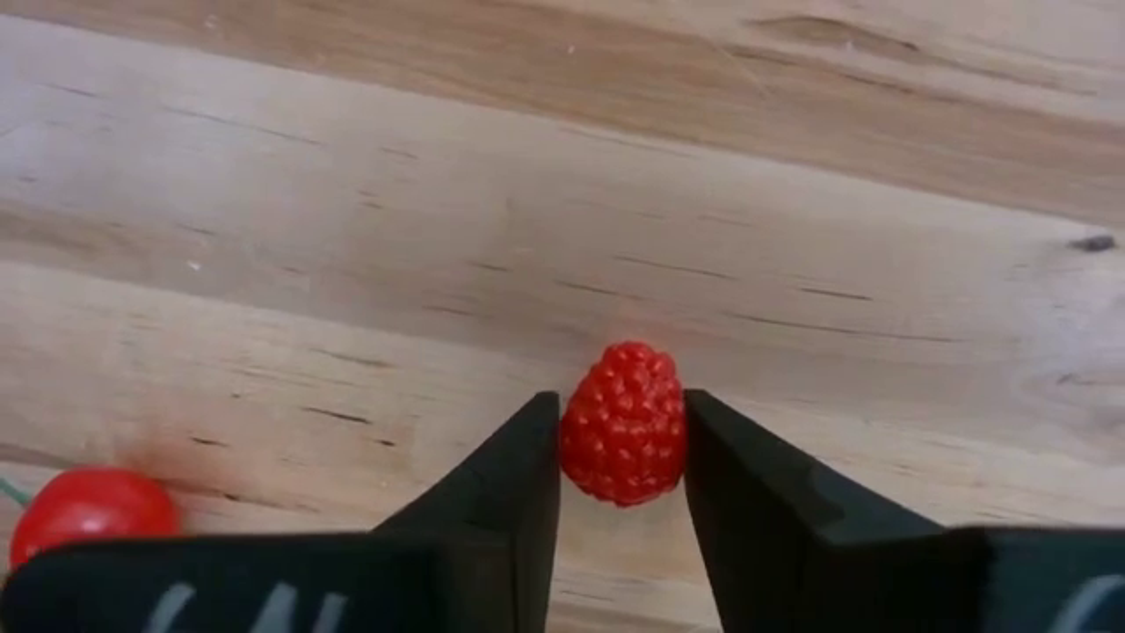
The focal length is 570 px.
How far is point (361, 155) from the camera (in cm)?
10.2
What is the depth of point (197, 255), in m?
0.11
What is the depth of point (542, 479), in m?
0.08
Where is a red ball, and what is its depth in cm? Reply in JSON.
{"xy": [72, 510], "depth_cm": 10.7}
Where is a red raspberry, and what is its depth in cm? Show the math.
Location: (623, 422)
Endpoints: (623, 341), (623, 507)
Span in pixels = 507 - 341 = 166 px
Actual span: about 2.8 cm
Distance = focal length * actual span / span in pixels = 570 * 2.8 / 166 = 9.6 cm
